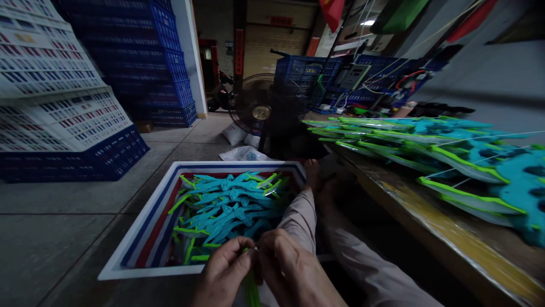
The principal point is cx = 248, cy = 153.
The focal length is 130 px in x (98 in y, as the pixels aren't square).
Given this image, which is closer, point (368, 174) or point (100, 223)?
point (368, 174)

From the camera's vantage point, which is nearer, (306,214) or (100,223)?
(306,214)

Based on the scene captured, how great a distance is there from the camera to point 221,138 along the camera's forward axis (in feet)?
6.534

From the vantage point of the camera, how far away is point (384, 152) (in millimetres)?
497

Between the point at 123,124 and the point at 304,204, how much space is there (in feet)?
5.509

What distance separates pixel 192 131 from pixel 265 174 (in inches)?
70.01

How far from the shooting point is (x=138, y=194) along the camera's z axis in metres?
1.090

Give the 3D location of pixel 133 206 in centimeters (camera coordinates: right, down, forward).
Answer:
(-86.4, 53.1, 99.4)

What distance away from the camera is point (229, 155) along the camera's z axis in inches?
59.20

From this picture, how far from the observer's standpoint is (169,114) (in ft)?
6.975

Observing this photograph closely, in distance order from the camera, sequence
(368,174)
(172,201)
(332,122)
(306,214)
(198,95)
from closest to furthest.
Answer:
(368,174), (306,214), (332,122), (172,201), (198,95)

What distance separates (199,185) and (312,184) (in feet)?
2.056

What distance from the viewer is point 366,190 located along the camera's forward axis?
46.7cm

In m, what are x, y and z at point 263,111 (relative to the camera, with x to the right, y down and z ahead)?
(0.089, -0.327, 0.781)

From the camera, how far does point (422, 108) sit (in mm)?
1770

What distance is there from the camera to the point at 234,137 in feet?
5.709

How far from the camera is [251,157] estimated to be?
1.233m

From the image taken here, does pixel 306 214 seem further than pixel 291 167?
No

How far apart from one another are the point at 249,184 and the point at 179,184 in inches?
18.83

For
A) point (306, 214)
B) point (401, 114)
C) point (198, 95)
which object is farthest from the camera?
point (198, 95)

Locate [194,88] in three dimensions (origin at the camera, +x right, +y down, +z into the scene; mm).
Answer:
(-885, -1397, 2169)

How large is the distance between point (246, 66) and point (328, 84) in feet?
14.820

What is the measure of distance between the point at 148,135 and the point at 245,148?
1548mm
